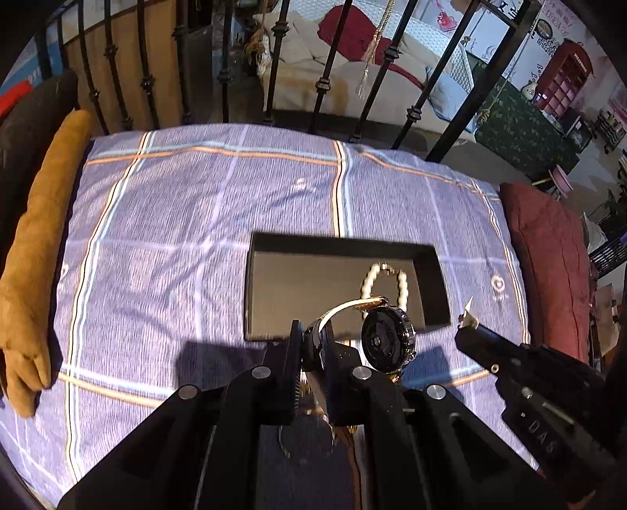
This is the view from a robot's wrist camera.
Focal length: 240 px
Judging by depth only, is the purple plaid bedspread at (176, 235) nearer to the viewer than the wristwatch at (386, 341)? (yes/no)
no
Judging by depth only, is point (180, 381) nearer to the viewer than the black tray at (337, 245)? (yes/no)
yes
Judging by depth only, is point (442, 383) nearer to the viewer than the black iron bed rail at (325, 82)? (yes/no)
yes
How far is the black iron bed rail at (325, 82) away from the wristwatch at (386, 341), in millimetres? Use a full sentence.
Taking depth into account, the black iron bed rail at (325, 82) and the wristwatch at (386, 341) are 523 millimetres apart.
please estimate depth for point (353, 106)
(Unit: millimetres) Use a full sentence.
The range from the camera to point (353, 106) is 848 millimetres.
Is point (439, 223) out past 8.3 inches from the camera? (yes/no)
yes
